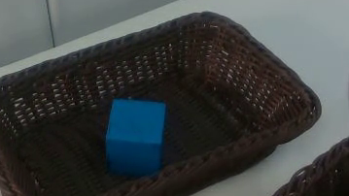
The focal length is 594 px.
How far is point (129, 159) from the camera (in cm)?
53.7
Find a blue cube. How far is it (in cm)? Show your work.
Position in the image: (135, 136)
Edges: (106, 136), (163, 140)
Span in the image = sqrt((163 - 106)^2 + (140 - 136)^2) = 57 px
Real span ≈ 5.0 cm
Distance from the camera = focal length * real span / span in the image = 594 * 5.0 / 57 = 52.1 cm
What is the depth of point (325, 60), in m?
0.678
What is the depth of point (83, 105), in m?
0.619
